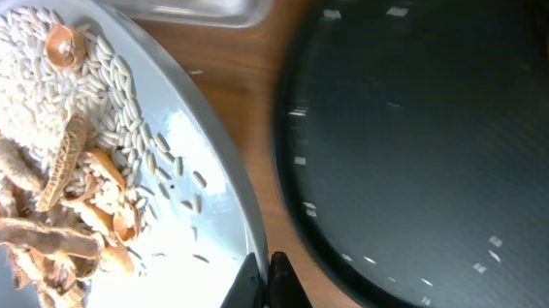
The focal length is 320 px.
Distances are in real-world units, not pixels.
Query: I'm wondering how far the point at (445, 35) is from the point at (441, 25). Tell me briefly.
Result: About 0.3 inches.
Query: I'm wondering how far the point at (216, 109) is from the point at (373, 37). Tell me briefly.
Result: About 5.8 inches.
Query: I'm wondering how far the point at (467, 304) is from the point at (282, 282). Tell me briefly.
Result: About 10.8 inches.
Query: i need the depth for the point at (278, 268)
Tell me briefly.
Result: Roughly 3.1 inches.
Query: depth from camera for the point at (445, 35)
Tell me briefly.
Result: That's 9.3 inches.
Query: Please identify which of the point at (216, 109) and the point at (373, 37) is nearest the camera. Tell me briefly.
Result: Going with the point at (373, 37).
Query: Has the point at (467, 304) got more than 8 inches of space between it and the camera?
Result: Yes.
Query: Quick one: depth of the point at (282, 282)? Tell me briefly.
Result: 2.9 inches.
